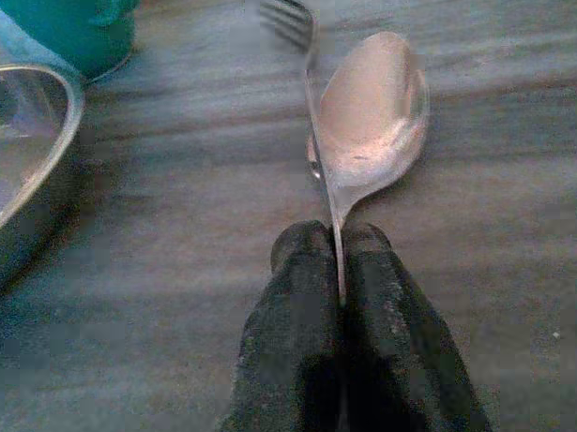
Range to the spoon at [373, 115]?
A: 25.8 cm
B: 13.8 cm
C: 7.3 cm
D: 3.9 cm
B
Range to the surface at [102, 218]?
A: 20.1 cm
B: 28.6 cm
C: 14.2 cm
C
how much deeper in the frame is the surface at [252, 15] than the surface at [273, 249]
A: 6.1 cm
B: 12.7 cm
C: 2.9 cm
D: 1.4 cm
B
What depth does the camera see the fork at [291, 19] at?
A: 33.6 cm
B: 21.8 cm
B
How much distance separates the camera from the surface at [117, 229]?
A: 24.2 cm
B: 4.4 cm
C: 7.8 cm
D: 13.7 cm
D
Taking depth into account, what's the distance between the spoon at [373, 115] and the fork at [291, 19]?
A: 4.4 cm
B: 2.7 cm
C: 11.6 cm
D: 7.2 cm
C
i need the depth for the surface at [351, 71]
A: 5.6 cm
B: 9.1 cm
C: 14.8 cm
C
